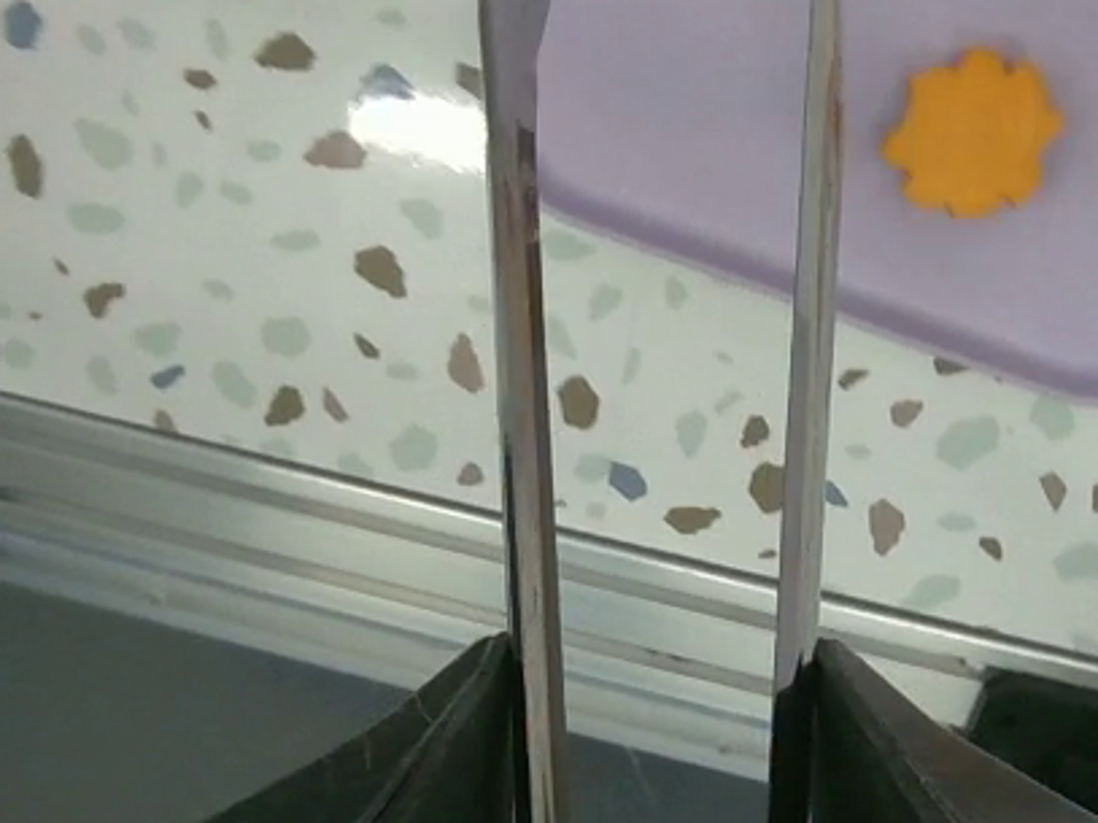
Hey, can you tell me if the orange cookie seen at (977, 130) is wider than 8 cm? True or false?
False
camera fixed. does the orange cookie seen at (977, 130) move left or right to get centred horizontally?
left
